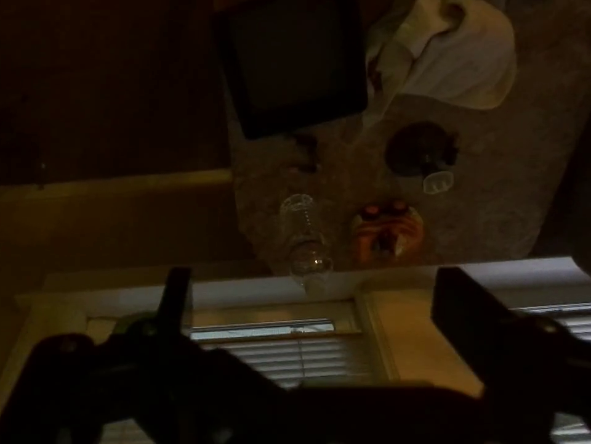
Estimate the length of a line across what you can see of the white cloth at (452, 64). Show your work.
Real size ≈ 20.2 cm
Endpoints: (367, 64), (516, 64)
Size in the image = 516 - 367 = 149 px
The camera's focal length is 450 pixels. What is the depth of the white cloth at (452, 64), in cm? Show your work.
Depth = focal length × real size / size in the image = 450 × 20.2 / 149 = 61.0 cm
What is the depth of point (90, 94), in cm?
120.0
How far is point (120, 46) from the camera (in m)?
1.12
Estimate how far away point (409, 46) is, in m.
0.53
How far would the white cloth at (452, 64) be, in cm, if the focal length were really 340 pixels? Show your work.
Depth = focal length × real size / size in the image = 340 × 20.2 / 149 = 46.1 cm
